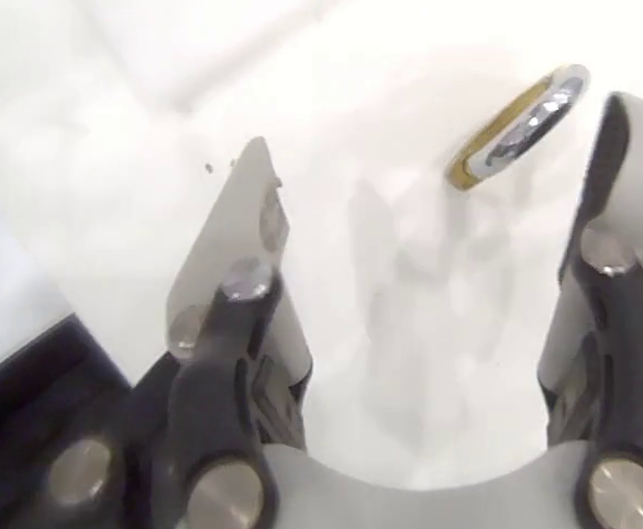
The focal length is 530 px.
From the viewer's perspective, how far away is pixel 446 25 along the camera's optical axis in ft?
0.521

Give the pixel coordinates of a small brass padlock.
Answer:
(485, 152)

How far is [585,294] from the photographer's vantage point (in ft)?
0.227

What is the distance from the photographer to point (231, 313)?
84 millimetres

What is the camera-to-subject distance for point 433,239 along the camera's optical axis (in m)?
0.172

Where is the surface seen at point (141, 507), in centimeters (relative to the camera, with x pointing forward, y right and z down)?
(8.1, -2.2, 3.1)

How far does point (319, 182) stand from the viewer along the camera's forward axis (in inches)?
6.90

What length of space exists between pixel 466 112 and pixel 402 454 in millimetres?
114

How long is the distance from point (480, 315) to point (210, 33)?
127 millimetres

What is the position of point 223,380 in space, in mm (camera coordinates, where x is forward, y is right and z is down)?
(76, -12, 14)

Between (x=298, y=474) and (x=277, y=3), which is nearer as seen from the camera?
(x=298, y=474)

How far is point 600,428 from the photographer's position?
0.065 m

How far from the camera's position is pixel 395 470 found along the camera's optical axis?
0.188 metres

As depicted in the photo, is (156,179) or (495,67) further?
(156,179)

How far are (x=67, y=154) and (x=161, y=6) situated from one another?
5.6cm

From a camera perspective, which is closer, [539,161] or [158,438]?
[158,438]

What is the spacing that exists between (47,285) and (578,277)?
0.175 m

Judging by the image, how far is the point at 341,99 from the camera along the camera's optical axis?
169 mm
